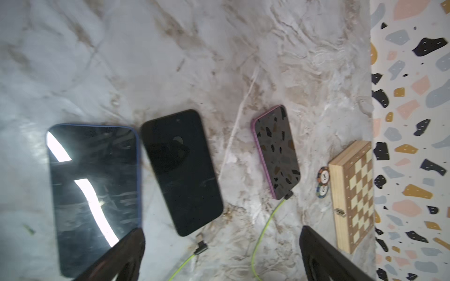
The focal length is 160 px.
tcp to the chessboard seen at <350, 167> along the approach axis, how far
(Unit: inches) 8.5 in.
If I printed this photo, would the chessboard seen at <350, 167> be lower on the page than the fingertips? No.
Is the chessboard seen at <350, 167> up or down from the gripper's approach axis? Down.
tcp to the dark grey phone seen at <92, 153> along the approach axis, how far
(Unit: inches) 2.7 in.
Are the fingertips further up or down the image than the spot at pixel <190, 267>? Up.
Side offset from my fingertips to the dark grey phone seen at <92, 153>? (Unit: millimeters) Left 124 mm.
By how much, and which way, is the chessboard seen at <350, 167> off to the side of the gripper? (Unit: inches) Right 10.7 in.
